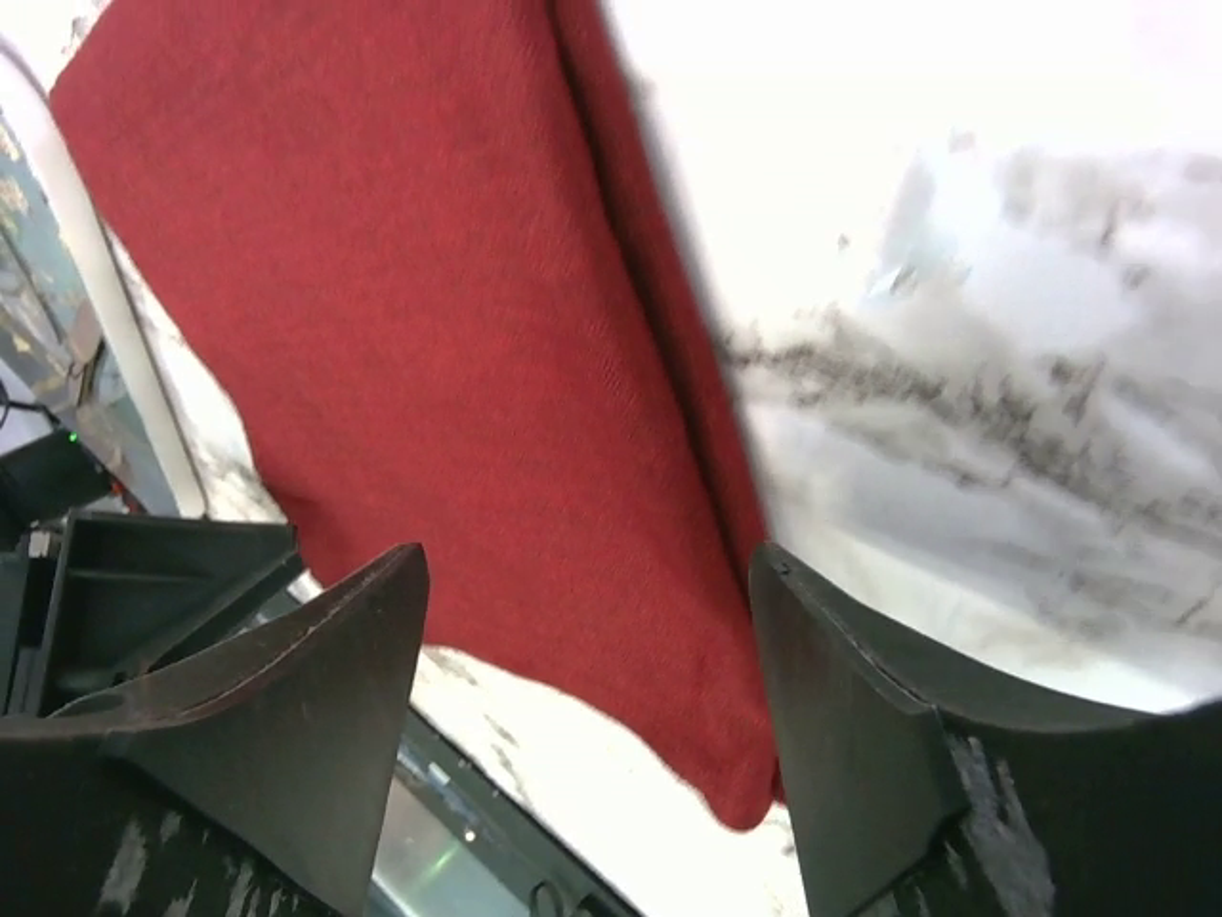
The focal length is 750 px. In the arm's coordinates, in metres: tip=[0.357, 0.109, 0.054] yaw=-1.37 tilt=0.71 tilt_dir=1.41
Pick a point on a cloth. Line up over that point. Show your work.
Cloth: at (388, 209)
Where the gripper would land: (672, 487)
Gap right in the image ≈ -0.093 m
Gap up in the image ≈ 0.042 m
Image right, in the arm's axes = (cos(yaw), sin(yaw)) = (cos(-1.37), sin(-1.37)) = (0.199, -0.980)
Image up, in the arm's axes = (-sin(yaw), cos(yaw)) = (0.980, 0.199)
Move = gap right × image right + gap up × image up = -0.093 × (0.199, -0.980) + 0.042 × (0.980, 0.199) = (0.023, 0.099) m
New position = tip + move = (0.357, 0.109) + (0.023, 0.099) = (0.380, 0.208) m
Length of the move = √(0.023² + 0.099²) = 0.102 m
Lined up before the move (within 0.02 m)? 0.102 ≥ 0.02, so no
